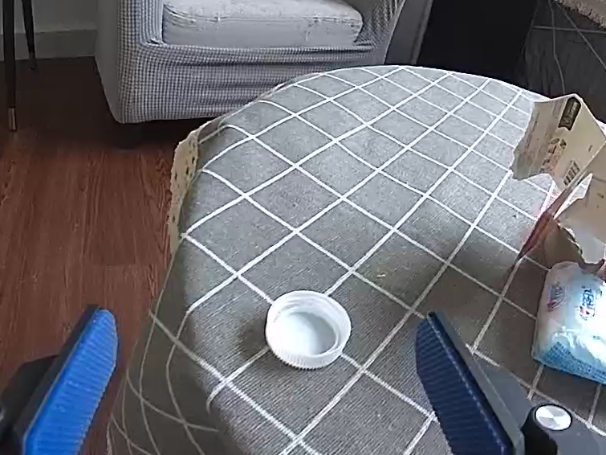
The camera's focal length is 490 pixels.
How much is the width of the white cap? 1.3 in.
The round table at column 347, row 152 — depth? 11.5 in.
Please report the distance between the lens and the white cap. 7.3 in.
